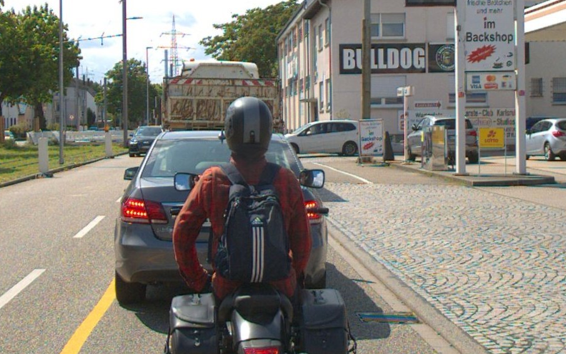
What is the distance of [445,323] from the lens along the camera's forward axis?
8002mm

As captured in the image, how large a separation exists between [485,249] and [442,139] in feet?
66.6

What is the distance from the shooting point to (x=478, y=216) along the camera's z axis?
52.6 feet

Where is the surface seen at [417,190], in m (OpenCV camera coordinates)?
(2.94, 0.27, 22.17)

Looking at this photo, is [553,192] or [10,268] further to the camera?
[553,192]

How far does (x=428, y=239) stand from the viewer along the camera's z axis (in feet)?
44.3

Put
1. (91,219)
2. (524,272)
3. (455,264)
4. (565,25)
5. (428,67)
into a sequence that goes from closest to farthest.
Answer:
1. (524,272)
2. (455,264)
3. (91,219)
4. (565,25)
5. (428,67)

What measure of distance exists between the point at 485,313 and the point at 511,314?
23 cm

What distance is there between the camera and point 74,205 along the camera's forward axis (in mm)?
18987

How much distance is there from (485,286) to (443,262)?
148 centimetres

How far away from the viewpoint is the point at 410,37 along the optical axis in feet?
164

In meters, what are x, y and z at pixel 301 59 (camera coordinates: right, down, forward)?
(1.20, -7.47, 67.03)

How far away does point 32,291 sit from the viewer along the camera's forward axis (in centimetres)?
942

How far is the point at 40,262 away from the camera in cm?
1130

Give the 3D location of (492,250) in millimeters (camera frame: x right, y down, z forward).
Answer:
(2456, 814, 11993)

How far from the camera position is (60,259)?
11.7 metres

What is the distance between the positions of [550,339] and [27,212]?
1221cm

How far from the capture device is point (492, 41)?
84.8 feet

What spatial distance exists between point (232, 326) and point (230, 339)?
0.33 ft

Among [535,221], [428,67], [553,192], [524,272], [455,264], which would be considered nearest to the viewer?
[524,272]

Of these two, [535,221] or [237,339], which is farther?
[535,221]

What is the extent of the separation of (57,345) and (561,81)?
56857mm

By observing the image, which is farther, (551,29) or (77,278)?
(551,29)
